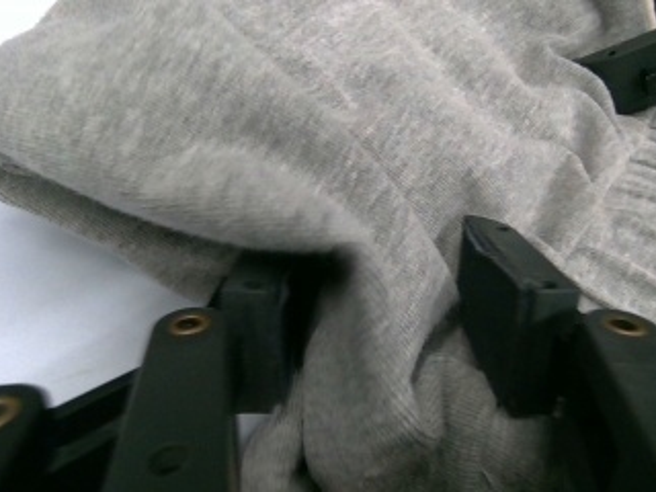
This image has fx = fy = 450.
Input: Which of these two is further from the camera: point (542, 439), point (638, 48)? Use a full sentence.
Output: Between point (638, 48) and point (542, 439), the one that lies farther from the camera is point (638, 48).
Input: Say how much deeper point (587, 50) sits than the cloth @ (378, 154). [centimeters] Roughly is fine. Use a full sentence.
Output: Point (587, 50) sits deeper in the scene than the cloth @ (378, 154), by 8 centimeters.
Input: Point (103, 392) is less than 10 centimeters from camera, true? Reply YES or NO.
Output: YES
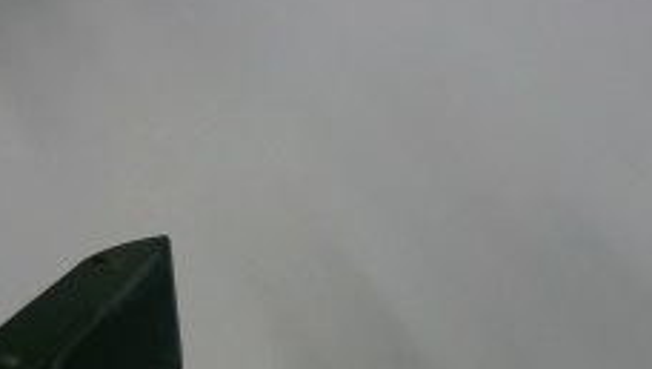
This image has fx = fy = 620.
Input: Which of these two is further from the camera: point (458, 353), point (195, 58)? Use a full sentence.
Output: Between point (195, 58) and point (458, 353), the one that lies farther from the camera is point (195, 58).
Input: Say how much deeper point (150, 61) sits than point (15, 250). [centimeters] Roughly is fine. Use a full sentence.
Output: Point (150, 61) sits deeper in the scene than point (15, 250), by 4 centimeters.
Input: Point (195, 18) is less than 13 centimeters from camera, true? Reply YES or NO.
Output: NO
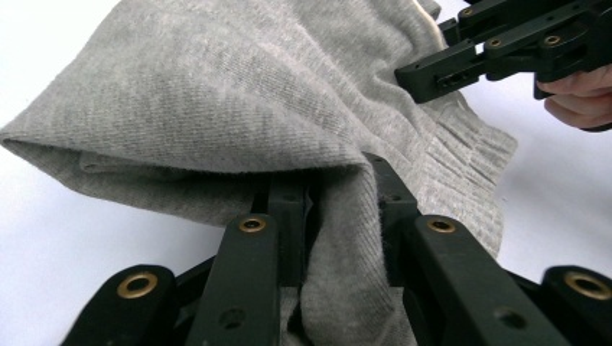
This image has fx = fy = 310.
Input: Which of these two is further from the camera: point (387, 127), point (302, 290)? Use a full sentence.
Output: Between point (302, 290) and point (387, 127), the one that lies farther from the camera is point (387, 127).
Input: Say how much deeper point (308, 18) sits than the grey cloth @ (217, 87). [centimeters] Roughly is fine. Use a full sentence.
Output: Point (308, 18) sits deeper in the scene than the grey cloth @ (217, 87), by 7 centimeters.
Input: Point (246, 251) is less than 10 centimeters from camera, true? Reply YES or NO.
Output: YES
